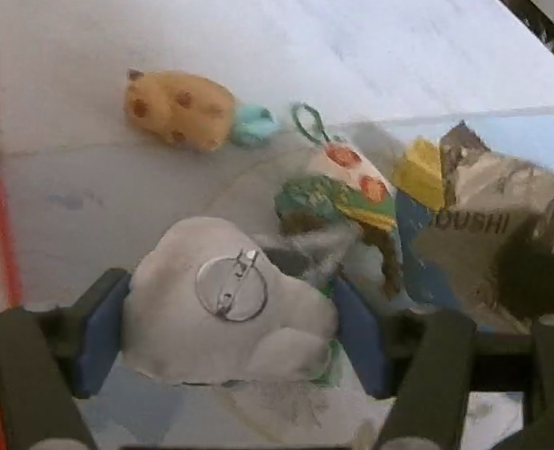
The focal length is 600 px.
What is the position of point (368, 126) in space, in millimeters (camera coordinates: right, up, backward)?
(75, 79, -478)

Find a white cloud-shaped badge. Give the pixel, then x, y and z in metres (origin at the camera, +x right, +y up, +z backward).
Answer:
(226, 311), at (-0.012, -0.020, -0.140)

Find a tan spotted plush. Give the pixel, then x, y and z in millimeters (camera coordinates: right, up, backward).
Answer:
[182,110], at (-60, 72, -371)

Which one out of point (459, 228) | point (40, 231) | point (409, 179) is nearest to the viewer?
point (459, 228)

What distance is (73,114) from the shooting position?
0.39m

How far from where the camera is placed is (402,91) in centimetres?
52.2

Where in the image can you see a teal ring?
(254, 126)

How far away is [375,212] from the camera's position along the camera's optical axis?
376 mm

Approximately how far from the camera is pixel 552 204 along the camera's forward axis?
0.502 ft

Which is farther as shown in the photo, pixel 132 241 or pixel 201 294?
pixel 132 241

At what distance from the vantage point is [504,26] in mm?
686

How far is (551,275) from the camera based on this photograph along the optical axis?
14.2 centimetres

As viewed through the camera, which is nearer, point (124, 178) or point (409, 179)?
point (124, 178)

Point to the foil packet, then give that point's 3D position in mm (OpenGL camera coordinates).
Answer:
(499, 239), at (59, -5, -153)

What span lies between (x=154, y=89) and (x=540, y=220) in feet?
0.92

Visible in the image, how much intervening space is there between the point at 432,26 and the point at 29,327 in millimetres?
615

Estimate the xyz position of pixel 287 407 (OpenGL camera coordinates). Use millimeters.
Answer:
(7, -99, -313)

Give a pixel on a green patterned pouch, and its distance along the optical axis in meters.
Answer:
(339, 190), 0.369 meters

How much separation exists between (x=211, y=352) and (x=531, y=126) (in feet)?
1.68

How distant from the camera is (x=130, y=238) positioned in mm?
349

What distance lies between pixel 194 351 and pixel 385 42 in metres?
0.49

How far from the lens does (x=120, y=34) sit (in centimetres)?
45.6
